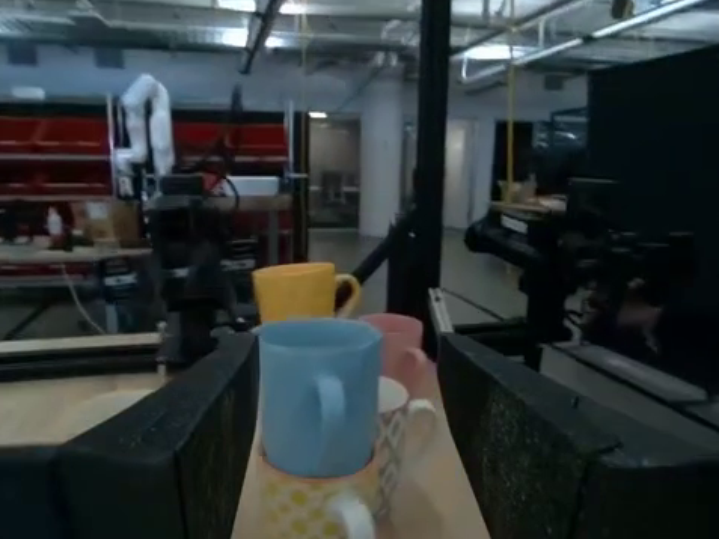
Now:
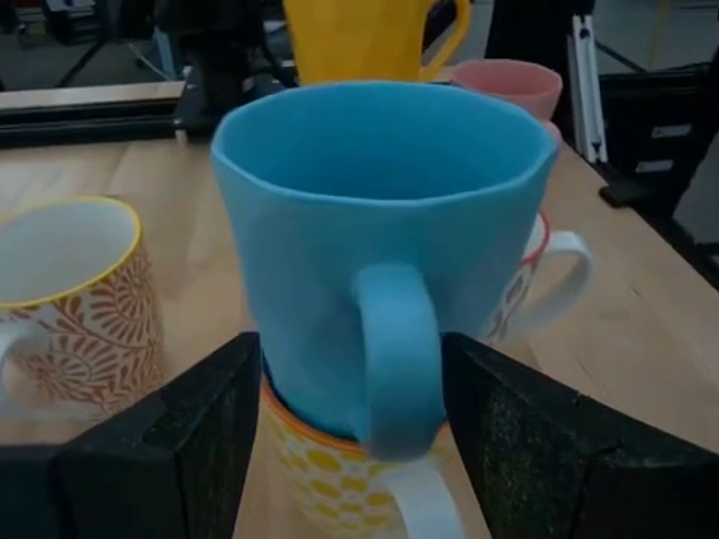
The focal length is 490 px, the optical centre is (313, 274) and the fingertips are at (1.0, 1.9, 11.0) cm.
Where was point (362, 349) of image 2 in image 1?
[319, 410]
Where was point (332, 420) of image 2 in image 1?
[303, 469]
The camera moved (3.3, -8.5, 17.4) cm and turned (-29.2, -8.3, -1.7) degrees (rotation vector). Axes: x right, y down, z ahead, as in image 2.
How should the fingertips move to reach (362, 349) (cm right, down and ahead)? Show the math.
In image 1: (319, 410)
Lens distortion: small
Without the rotation = (319, 410) rotated by (29.2, 8.3, 1.7) degrees = (392, 156)
Parallax in y = 156 - 349 = -193 px
Pixels from centre = 156 - 274 = -118 px
Depth = (focal length * move down - pixels from centre * move ahead) / parallax = (490 * (-8.5) - (-118) * 17.4) / (-193) = (-4165 - (-2053.2)) / (-193) = -2111.8 / (-193) = 10.9 cm
Right of the camera = (x - centre x) * depth / focal length = (362 - 313) * 10.9 / 490 = 1.1 cm
Down from the camera = (y - centre y) * depth / focal length = (349 - 274) * 10.9 / 490 = 1.7 cm
From the fingertips = (right, down, depth) - fingertips = (1.1, 1.7, 10.9) - (1.0, 1.9, 11.0) = (0.1, -0.2, -0.1) cm
Between the fingers? yes
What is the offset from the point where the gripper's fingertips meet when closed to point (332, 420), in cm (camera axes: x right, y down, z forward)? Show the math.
In image 1: (303, 469)
Lens distortion: small
Without the rotation = (303, 469) rotated by (29.2, 8.3, 1.7) degrees = (372, 210)
Parallax in y = 210 - 420 = -210 px
Pixels from centre = 210 - 274 = -64 px
Depth = (focal length * move down - pixels from centre * move ahead) / parallax = (490 * (-8.5) - (-64) * 17.4) / (-210) = (-4165 - (-1113.6)) / (-210) = -3051.4 / (-210) = 14.5 cm
Right of the camera = (x - centre x) * depth / focal length = (332 - 313) * 14.5 / 490 = 0.6 cm
Down from the camera = (y - centre y) * depth / focal length = (420 - 274) * 14.5 / 490 = 4.3 cm
From the fingertips = (right, down, depth) - fingertips = (0.6, 4.3, 14.5) - (1.0, 1.9, 11.0) = (-0.4, 2.4, 3.5) cm
Between the fingers? no
